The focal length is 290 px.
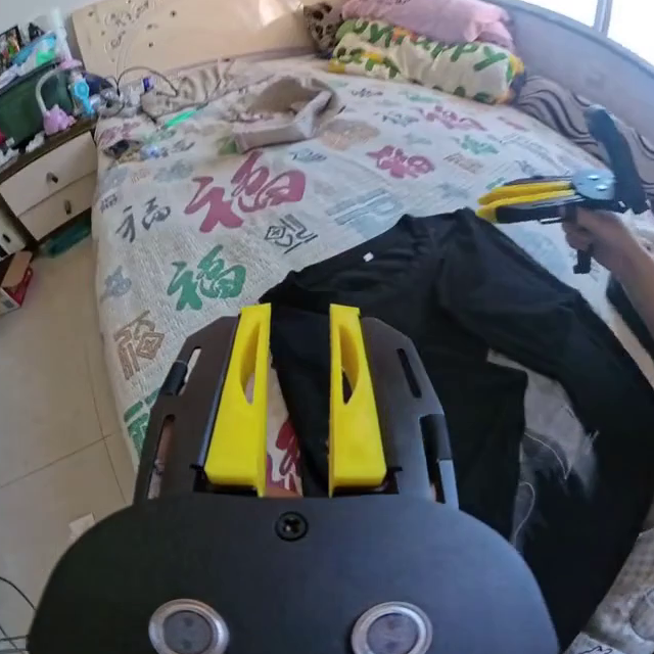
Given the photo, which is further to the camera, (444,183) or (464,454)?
(444,183)

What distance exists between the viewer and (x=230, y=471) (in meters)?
0.062

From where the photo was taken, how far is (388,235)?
0.428 meters

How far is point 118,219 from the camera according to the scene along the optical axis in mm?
478

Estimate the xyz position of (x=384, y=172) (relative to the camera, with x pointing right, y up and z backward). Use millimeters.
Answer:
(127, 321, -539)

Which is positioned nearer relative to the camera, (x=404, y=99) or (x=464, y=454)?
(x=464, y=454)

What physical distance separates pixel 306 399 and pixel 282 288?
0.443 ft

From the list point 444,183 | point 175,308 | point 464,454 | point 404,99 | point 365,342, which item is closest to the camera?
point 365,342

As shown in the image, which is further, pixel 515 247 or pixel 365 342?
pixel 515 247

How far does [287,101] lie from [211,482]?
2.818 ft

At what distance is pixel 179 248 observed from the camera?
1.397 feet

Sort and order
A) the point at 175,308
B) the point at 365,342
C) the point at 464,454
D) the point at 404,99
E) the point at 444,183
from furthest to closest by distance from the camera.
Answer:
the point at 404,99
the point at 444,183
the point at 175,308
the point at 464,454
the point at 365,342

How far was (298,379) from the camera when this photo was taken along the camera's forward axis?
0.306m

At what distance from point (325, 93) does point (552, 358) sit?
0.775m

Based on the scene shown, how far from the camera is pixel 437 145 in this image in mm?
623

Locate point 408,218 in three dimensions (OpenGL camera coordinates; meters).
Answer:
(0.138, 0.178, -0.444)

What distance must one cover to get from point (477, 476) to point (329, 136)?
0.755 meters

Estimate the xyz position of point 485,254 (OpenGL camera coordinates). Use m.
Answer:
(0.251, 0.107, -0.402)

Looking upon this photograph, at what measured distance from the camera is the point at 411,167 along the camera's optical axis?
1.829 ft

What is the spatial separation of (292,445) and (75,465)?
926 millimetres

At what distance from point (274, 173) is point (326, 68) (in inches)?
46.71

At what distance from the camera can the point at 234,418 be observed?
0.074 meters

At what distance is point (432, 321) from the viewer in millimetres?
348
